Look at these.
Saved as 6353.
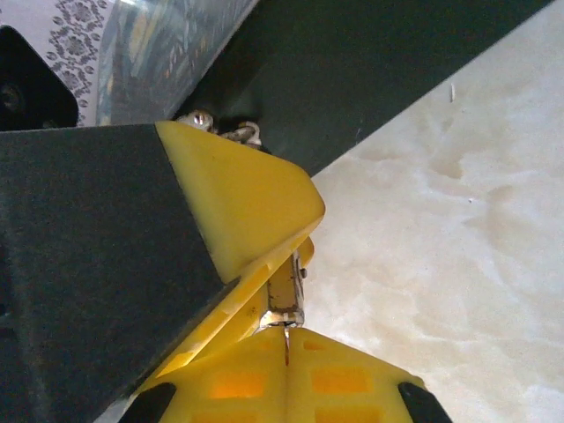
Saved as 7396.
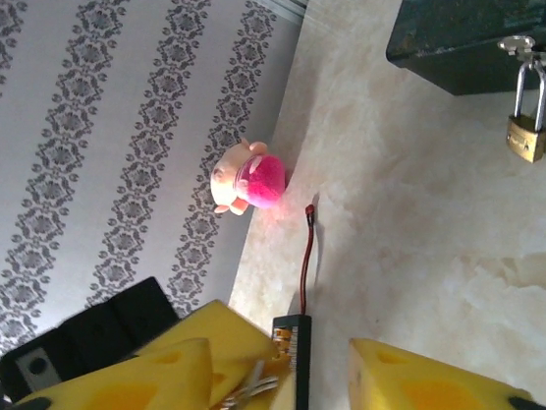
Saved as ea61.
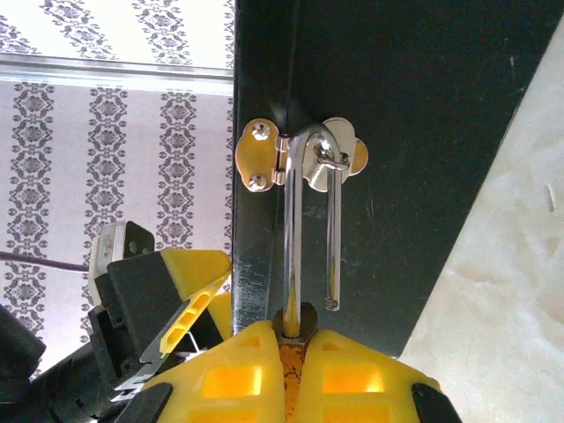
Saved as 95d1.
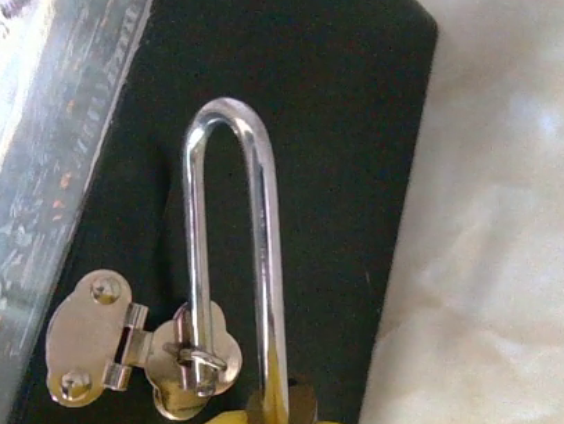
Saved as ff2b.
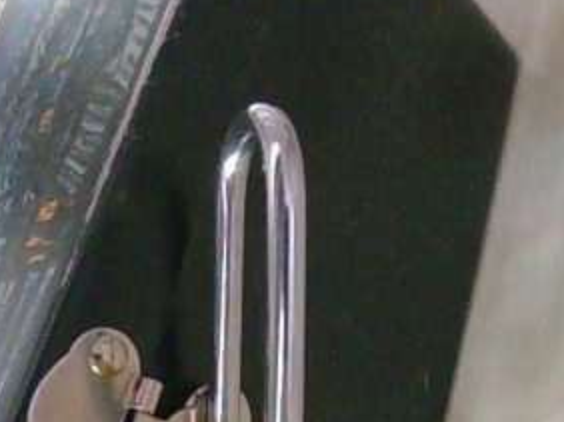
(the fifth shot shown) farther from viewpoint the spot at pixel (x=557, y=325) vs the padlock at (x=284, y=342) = the spot at pixel (x=557, y=325)
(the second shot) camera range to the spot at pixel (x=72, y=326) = 16 cm
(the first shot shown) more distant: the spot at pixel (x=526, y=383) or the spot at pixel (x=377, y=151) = the spot at pixel (x=377, y=151)
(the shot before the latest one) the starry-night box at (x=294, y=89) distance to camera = 13 cm
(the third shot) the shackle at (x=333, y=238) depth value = 10 cm
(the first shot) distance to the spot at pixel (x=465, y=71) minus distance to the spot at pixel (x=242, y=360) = 6 cm
